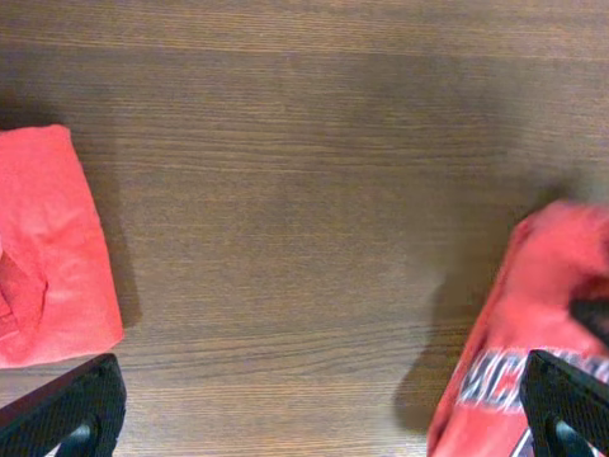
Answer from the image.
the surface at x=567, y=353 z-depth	271 millimeters
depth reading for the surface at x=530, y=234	301 millimeters
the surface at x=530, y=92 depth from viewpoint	363 millimeters
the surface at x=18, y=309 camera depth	319 millimeters
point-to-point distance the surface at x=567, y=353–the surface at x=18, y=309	400 millimeters
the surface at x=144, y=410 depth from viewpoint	337 millimeters
